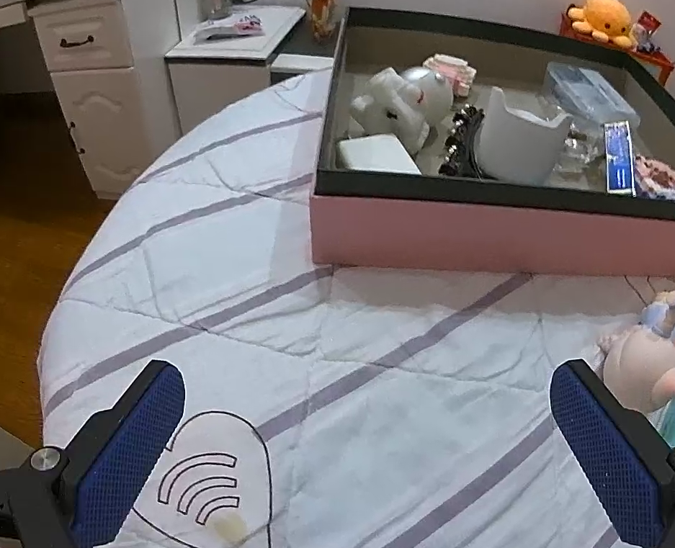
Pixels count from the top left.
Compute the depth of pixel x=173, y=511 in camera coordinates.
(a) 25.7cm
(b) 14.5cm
(b)
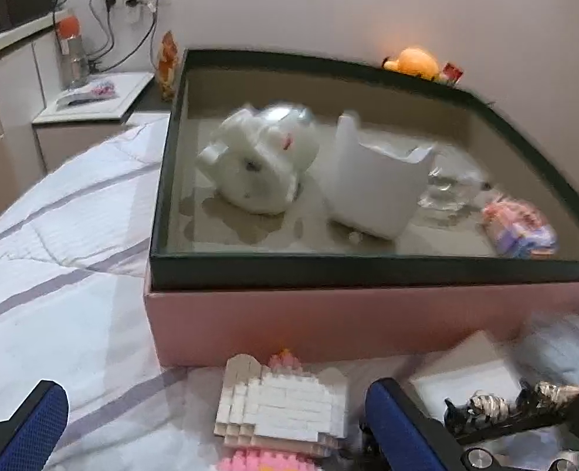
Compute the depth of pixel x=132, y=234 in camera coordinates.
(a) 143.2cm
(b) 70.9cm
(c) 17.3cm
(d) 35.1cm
(c)
